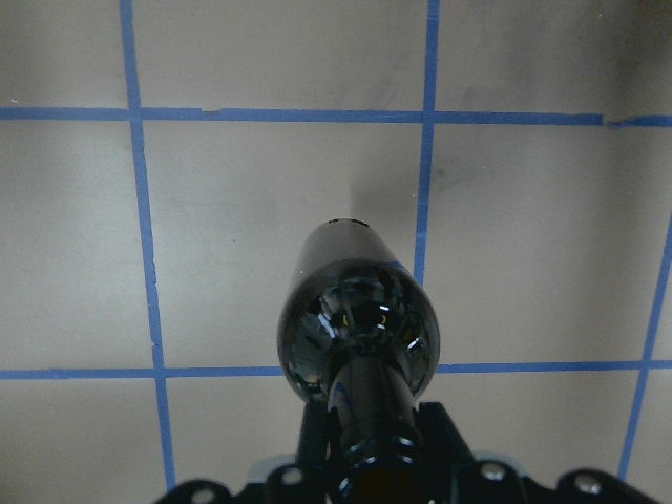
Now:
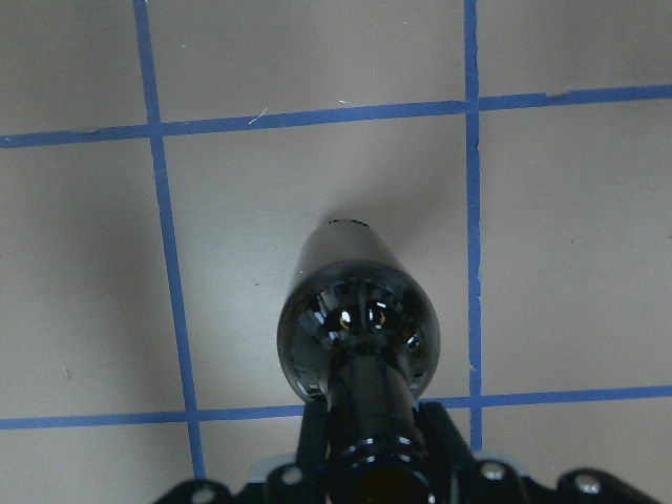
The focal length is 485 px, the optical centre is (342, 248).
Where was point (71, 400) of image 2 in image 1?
out of view
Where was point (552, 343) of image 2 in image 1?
[223, 326]
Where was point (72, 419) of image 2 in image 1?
out of view
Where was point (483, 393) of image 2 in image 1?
[166, 365]
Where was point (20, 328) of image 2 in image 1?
out of view
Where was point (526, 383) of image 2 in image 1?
[203, 359]
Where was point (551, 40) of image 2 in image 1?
[203, 61]
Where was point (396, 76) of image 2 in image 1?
[63, 81]
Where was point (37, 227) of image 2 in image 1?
out of view
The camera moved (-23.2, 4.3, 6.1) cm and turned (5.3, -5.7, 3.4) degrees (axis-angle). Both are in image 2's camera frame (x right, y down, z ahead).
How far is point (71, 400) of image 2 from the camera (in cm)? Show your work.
In image 1: out of view, so can't triangulate
Depth ~ 41.8 cm
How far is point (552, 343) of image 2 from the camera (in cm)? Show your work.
In image 1: (223, 326)
Lens distortion: small
Corrected for the turn = (223, 326) rotated by (-5.3, 5.7, -3.4) degrees = (277, 376)
Shift in x = 277 - 552 = -275 px
Pixels from centre = 277 - 342 = -65 px
Depth = (focal length * move right - pixels from centre * move ahead) / shift = (485 * (-23.2) - (-65) * 6.1) / (-275) = (-11252 - (-396.5)) / (-275) = -10855.5 / (-275) = 39.5 cm
